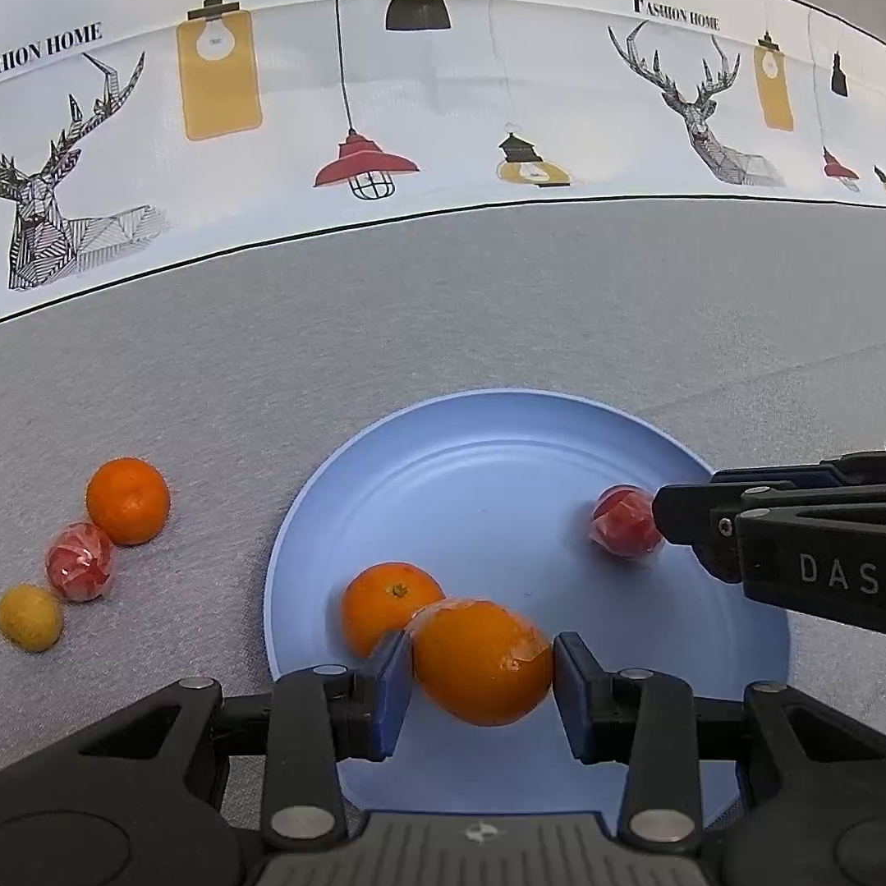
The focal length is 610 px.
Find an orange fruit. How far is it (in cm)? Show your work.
Position in the image: (484, 661)
Edges: (450, 712), (506, 609)
Apparent size = sqrt((506 - 450)^2 + (712 - 609)^2) = 117 px
True size: about 3.0 cm
Depth = focal length * true size / apparent size = 610 * 3.0 / 117 = 15.6 cm
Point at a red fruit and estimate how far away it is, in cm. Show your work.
Position in the image: (625, 531)
Edges: (611, 487), (633, 558)
Apparent size = sqrt((633 - 611)^2 + (558 - 487)^2) = 74 px
True size: about 3.1 cm
Depth = focal length * true size / apparent size = 610 * 3.1 / 74 = 25.6 cm
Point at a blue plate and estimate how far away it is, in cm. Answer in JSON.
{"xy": [479, 487], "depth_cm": 26.4}
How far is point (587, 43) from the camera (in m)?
0.461
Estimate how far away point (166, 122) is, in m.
0.351
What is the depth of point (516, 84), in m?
0.451
